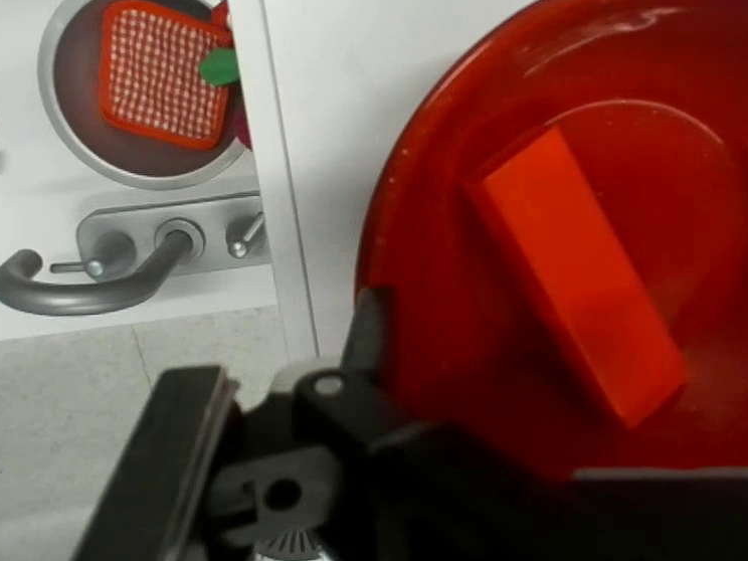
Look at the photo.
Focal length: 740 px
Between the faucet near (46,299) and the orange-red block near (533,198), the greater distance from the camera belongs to the faucet.
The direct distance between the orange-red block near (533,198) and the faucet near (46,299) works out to 36.3 cm.
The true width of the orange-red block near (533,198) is 2.9 cm.
